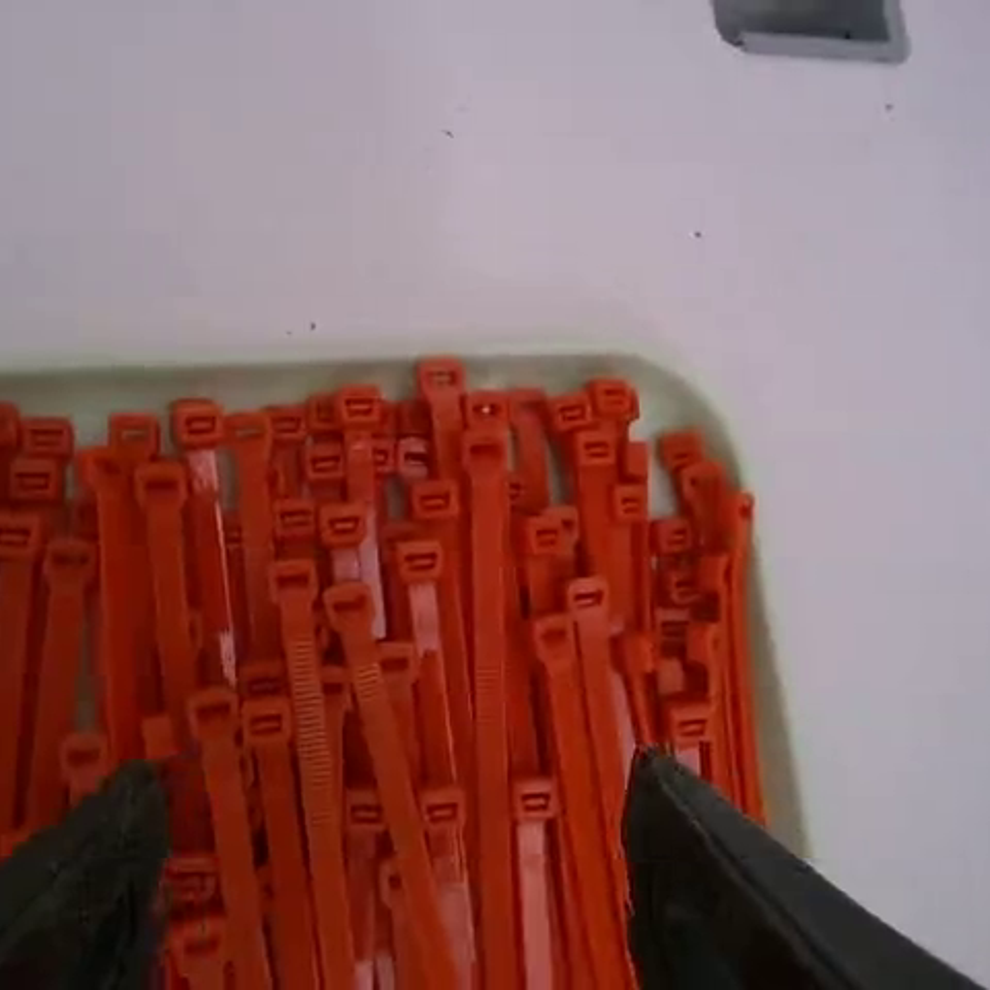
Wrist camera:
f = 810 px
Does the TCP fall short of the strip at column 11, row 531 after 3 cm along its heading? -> yep
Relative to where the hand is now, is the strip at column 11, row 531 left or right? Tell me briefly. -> Confirmed: left.
